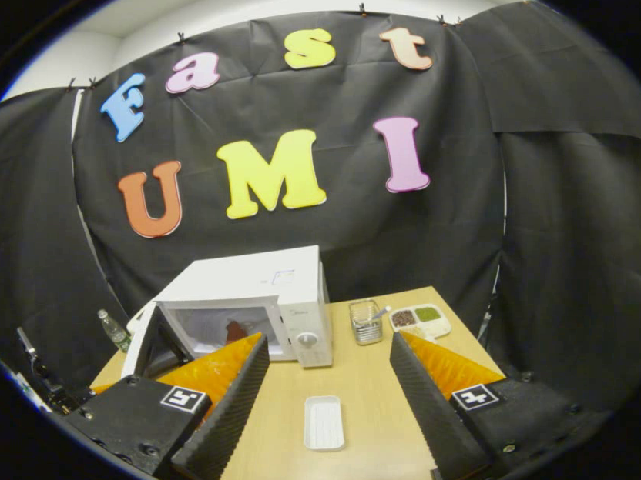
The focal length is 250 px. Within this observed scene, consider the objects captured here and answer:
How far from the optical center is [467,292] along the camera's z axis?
0.96 meters

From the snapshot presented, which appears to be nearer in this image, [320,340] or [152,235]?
[320,340]

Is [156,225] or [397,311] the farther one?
[156,225]

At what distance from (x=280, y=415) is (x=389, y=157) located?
0.94 meters

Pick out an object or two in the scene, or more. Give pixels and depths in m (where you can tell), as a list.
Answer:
- white tray (323,422): 0.363 m
- divided dish (419,318): 0.651 m
- microwave (280,281): 0.556 m
- wire holder (366,320)

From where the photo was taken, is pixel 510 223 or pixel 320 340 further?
pixel 510 223

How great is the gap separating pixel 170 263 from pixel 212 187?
1.378ft

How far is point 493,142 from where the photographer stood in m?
0.75

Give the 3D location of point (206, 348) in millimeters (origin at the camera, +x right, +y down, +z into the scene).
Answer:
(-325, 349, 588)

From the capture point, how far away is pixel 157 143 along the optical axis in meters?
0.77

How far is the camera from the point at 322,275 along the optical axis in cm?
67.9

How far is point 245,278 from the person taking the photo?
1.965ft

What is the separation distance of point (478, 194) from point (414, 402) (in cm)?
98.5

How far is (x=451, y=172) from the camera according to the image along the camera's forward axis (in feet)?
2.69

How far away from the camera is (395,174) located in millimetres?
834

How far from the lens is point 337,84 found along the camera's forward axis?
2.502 ft

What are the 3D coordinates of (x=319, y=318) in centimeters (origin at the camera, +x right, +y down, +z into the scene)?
(-0.3, 18.2, 47.9)

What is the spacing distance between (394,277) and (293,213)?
48.8cm
